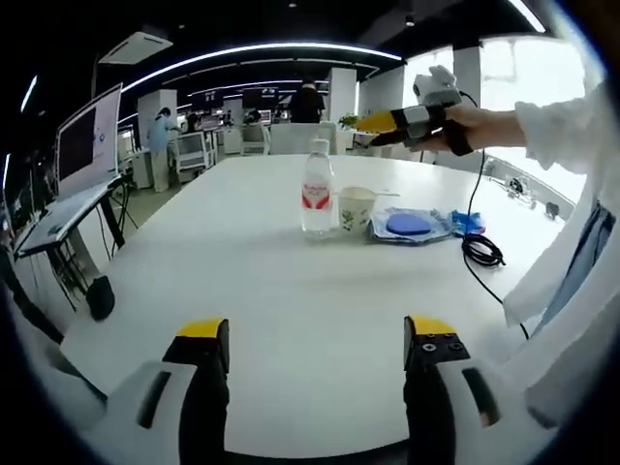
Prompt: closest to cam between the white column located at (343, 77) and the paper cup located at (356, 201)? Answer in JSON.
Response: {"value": "paper cup"}

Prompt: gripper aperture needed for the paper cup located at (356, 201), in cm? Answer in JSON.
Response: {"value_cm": 6}

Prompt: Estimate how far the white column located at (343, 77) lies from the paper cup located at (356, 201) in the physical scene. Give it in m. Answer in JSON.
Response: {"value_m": 6.17}

